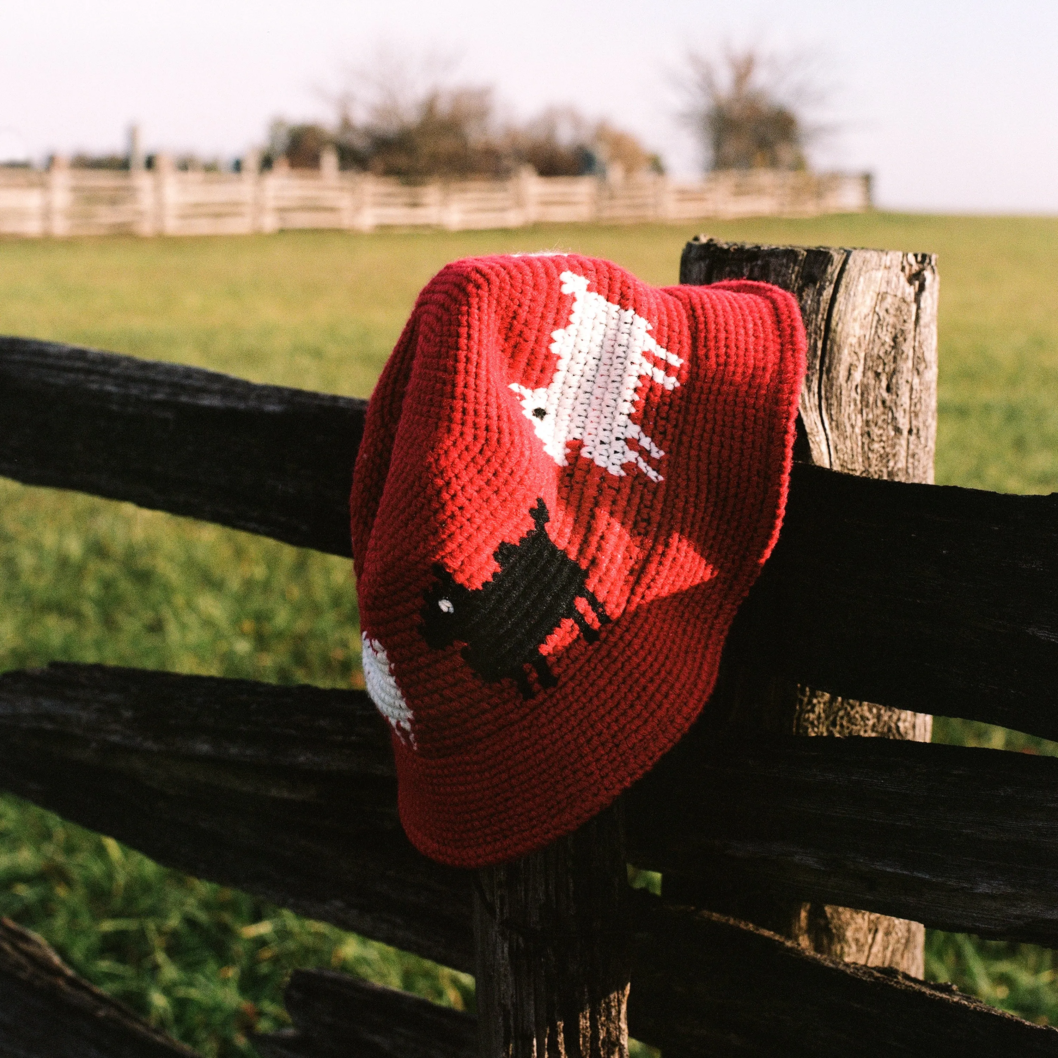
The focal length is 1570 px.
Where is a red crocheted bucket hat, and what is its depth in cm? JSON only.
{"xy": [563, 533], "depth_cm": 74.8}
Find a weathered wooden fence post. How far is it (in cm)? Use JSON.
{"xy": [849, 439], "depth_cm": 87.8}
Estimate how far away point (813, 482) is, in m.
0.828
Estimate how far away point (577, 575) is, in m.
0.747
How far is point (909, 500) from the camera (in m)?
0.806
